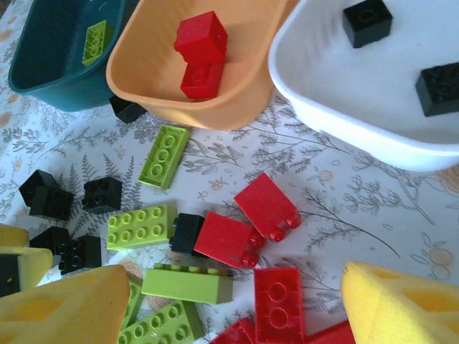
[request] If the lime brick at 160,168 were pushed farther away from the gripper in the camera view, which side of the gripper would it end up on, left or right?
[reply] Left
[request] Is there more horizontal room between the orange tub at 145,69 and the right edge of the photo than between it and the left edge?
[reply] Yes
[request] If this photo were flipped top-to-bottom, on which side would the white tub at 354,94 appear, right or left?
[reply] Right
